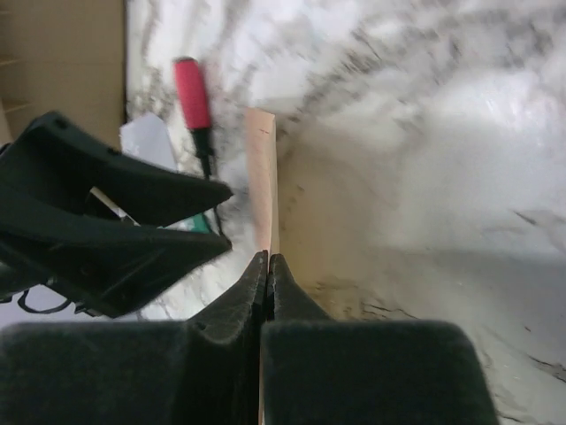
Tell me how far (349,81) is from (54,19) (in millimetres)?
421

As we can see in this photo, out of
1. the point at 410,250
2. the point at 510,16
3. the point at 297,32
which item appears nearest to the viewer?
the point at 510,16

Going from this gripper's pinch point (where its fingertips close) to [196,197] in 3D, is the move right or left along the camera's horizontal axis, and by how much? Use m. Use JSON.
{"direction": "left", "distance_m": 0.055}

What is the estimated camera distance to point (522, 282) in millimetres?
115

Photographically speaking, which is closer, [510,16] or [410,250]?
[510,16]

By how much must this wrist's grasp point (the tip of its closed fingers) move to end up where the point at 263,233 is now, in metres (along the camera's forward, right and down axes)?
(0.104, -0.010, -0.006)

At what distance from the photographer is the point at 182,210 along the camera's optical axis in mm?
244

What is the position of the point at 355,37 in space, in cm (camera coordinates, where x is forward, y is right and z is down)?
(15.3, 3.1, -7.9)

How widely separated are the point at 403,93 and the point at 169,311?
536 mm

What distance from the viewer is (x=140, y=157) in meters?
0.490

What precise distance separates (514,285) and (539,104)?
0.193 feet

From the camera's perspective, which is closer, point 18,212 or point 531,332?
point 531,332

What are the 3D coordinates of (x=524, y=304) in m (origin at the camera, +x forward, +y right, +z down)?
(0.115, 0.081, 0.030)

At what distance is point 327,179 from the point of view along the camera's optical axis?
18.6 centimetres

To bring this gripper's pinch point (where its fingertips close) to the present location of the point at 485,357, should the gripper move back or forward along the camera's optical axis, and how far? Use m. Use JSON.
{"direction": "back", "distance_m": 0.019}

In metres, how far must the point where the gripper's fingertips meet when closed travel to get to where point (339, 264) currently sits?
0.056

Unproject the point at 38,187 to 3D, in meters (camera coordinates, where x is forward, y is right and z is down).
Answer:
(0.194, -0.140, -0.016)

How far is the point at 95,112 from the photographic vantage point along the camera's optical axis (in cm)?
51.5

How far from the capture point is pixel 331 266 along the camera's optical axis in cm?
19.8

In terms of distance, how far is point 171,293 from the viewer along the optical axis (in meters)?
0.536

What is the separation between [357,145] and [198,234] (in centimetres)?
10.2

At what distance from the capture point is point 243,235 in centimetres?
28.4

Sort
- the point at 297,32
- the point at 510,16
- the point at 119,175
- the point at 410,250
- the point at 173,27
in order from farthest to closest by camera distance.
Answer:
1. the point at 173,27
2. the point at 119,175
3. the point at 297,32
4. the point at 410,250
5. the point at 510,16

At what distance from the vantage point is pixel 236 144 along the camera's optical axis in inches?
10.43

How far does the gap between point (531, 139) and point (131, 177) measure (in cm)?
21.0

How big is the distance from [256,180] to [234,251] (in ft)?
0.284

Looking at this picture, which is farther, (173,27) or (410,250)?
(173,27)
